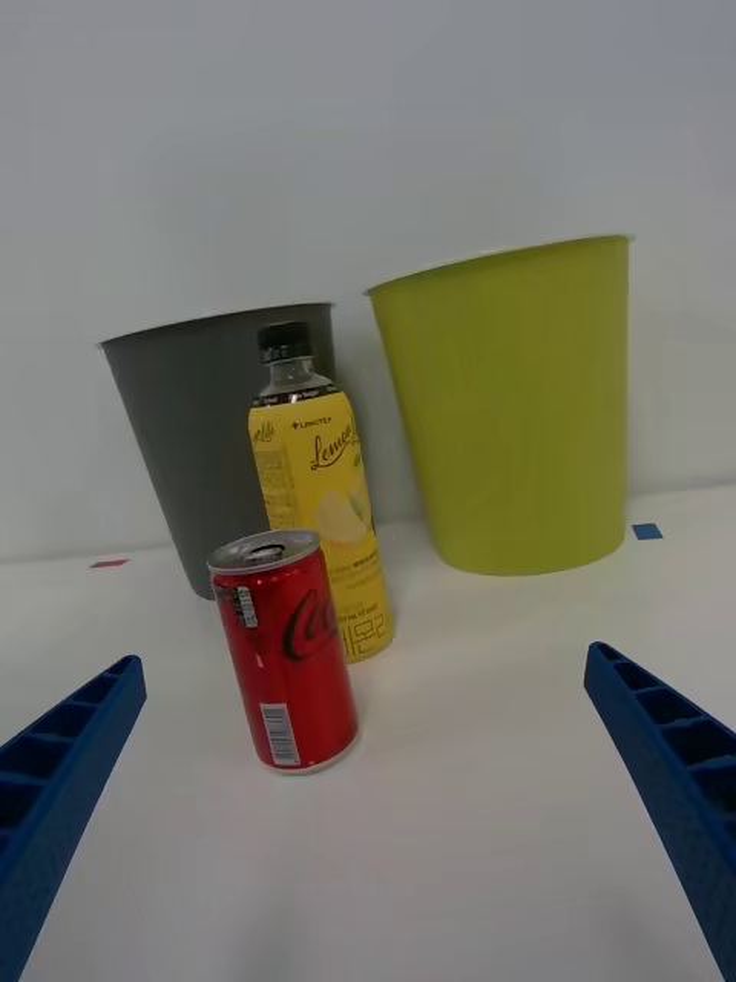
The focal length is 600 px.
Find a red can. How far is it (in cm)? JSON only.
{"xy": [276, 611], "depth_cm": 25.6}
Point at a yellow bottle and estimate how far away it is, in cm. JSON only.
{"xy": [305, 445], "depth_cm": 33.5}
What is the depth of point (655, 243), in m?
0.518
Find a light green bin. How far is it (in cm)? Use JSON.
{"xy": [512, 404], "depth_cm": 41.3}
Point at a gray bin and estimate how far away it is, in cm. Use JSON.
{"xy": [187, 404], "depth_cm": 44.9}
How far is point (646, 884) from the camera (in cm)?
19.5
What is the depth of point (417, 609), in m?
0.427
